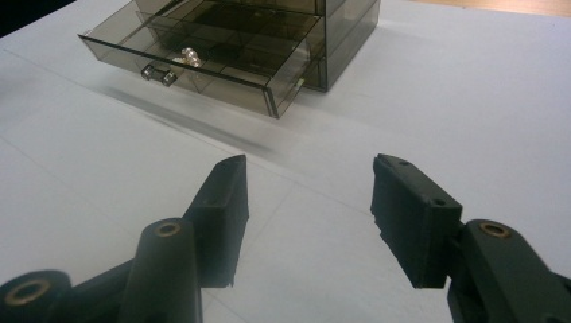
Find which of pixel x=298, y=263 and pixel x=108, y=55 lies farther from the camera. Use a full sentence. Of pixel x=298, y=263 and pixel x=108, y=55, the one with the larger depth is pixel x=108, y=55.
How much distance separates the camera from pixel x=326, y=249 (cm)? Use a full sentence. From the lens, pixel x=326, y=249 is about 18.0 cm away.
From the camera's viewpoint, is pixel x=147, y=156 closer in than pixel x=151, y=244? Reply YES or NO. NO.
